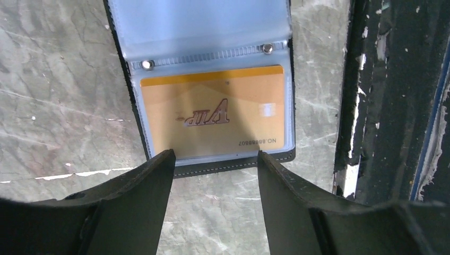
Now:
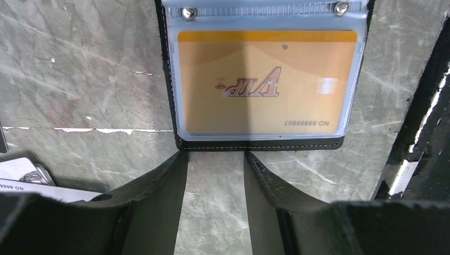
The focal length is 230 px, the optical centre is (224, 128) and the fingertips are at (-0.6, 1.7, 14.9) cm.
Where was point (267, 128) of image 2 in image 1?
[226, 149]
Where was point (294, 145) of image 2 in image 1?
[252, 162]
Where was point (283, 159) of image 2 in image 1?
[246, 179]
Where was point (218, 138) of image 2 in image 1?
[187, 163]
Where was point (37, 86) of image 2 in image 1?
[19, 142]
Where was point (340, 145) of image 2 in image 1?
[293, 157]
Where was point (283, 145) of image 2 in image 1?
[242, 164]
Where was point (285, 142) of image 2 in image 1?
[244, 160]
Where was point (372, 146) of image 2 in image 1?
[319, 156]
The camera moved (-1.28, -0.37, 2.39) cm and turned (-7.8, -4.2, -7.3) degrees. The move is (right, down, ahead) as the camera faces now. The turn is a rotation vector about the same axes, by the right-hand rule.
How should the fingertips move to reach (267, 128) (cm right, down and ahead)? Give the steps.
In image 1: (226, 149)
Lens distortion: small
With the camera's turn undone = (226, 149) rotated by (7.8, 4.2, 7.3) degrees = (242, 119)
Shift in x = 242 - 267 = -25 px
Pixels from centre = 242 - 224 = 18 px
Depth = (focal length * move right - pixels from centre * move ahead) / shift = (230 * (-1.28) - 18 * 2.39) / (-25) = (-294.4 - 43.02) / (-25) = -337.42 / (-25) = 13.5 cm
Right of the camera = (x - centre x) * depth / focal length = (267 - 224) * 13.5 / 230 = 2.5 cm
Down from the camera = (y - centre y) * depth / focal length = (128 - 128) * 13.5 / 230 = 0.0 cm
Offset = (right, down, depth) - fingertips = (2.5, 0.0, 13.5) - (-0.6, 1.7, 14.9) = (3.1, -1.7, -1.4) cm
Between the fingers? no
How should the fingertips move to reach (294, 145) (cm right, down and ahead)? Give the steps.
In image 1: (252, 162)
Lens distortion: small
With the camera's turn undone = (252, 162) rotated by (7.8, 4.2, 7.3) degrees = (266, 135)
Shift in x = 266 - 294 = -28 px
Pixels from centre = 266 - 224 = 42 px
Depth = (focal length * move right - pixels from centre * move ahead) / shift = (230 * (-1.28) - 42 * 2.39) / (-28) = (-294.4 - 100.38) / (-28) = -394.78 / (-28) = 14.1 cm
Right of the camera = (x - centre x) * depth / focal length = (294 - 224) * 14.1 / 230 = 4.3 cm
Down from the camera = (y - centre y) * depth / focal length = (145 - 128) * 14.1 / 230 = 1.0 cm
Offset = (right, down, depth) - fingertips = (4.3, 1.0, 14.1) - (-0.6, 1.7, 14.9) = (4.9, -0.7, -0.8) cm
Between the fingers? maybe
